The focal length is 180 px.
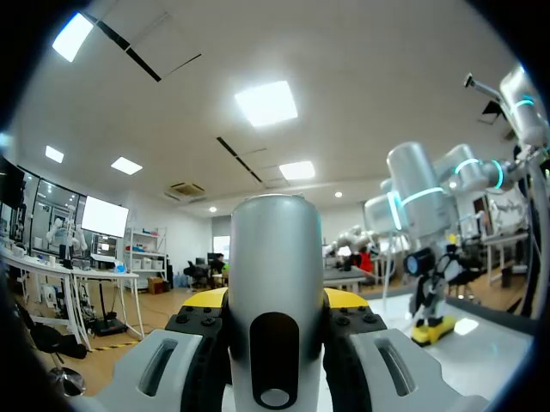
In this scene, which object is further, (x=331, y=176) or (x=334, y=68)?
(x=331, y=176)

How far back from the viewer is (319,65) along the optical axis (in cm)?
134.3

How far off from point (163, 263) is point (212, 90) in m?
4.384

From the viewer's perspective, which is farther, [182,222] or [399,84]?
[182,222]

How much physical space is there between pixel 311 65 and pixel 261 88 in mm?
571

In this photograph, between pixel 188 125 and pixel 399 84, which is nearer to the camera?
pixel 399 84

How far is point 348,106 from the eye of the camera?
6.197 ft

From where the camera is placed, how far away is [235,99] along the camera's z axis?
5.823ft

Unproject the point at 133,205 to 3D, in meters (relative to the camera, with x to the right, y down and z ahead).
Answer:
(-3.796, -0.183, 3.631)

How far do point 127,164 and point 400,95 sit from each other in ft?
14.948

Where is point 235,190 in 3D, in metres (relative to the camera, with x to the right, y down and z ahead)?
(-1.092, -0.533, 4.384)

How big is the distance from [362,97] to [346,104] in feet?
0.739

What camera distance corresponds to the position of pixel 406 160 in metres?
0.279

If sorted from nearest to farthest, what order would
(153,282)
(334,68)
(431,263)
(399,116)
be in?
1. (431,263)
2. (334,68)
3. (399,116)
4. (153,282)

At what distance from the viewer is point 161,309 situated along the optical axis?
7.579ft

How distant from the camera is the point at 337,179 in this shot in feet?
12.957

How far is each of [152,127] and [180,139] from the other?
1.682 ft

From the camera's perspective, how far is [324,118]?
214.8 centimetres

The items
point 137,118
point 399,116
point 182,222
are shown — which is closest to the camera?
point 137,118

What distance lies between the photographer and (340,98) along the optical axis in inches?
69.66

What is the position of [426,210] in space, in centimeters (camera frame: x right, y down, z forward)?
(26.3, -0.3, 24.7)

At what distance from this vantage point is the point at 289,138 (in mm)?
2570

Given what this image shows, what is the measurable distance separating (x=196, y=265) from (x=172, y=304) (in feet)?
6.201
